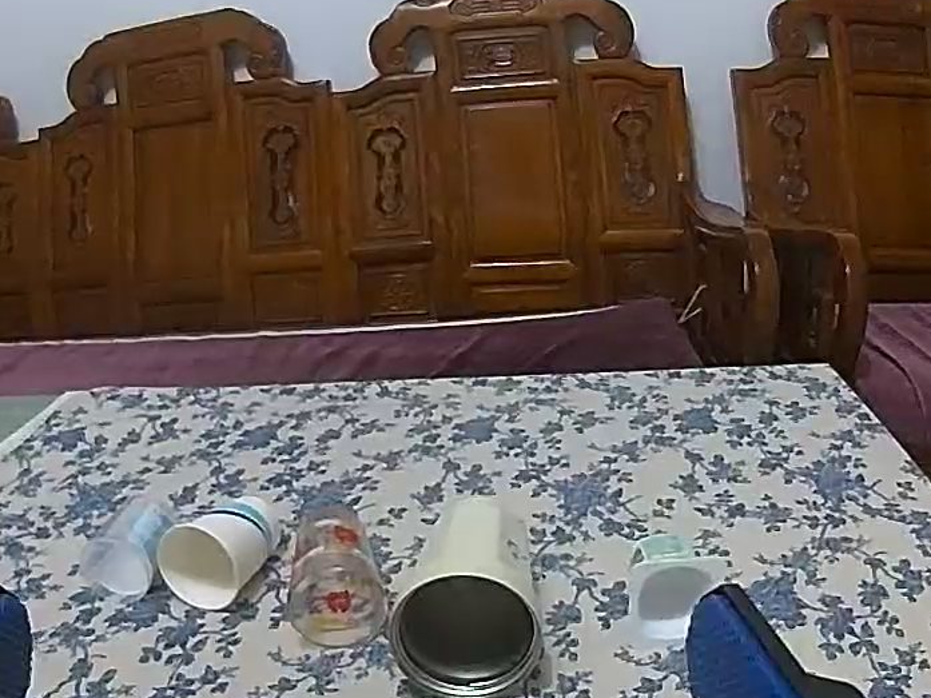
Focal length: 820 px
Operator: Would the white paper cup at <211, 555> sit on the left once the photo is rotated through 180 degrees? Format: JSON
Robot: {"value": "no"}
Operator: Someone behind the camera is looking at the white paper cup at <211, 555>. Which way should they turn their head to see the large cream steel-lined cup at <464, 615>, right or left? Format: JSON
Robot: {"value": "right"}
